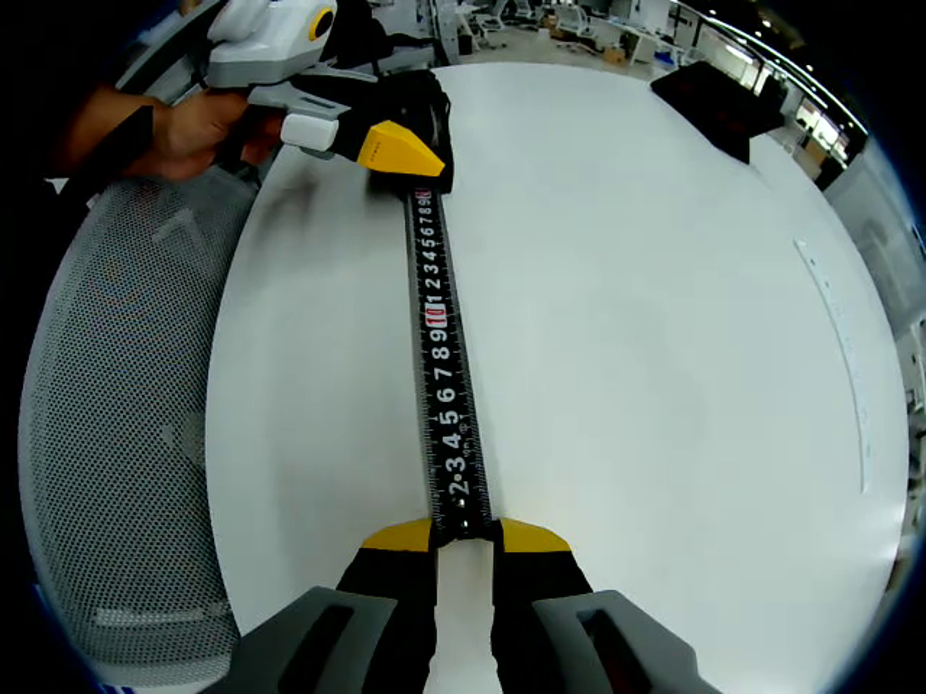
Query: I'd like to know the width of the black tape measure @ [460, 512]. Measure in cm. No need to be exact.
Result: About 2 centimeters
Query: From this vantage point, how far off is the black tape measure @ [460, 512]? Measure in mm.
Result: About 105 millimeters
